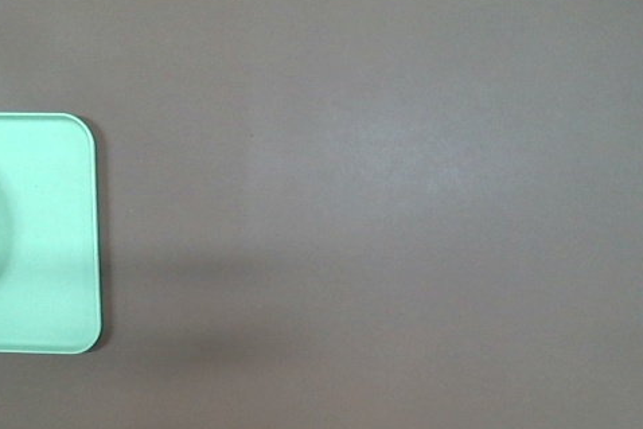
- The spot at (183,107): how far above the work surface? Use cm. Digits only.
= 0.0
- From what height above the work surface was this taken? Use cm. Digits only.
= 57.3
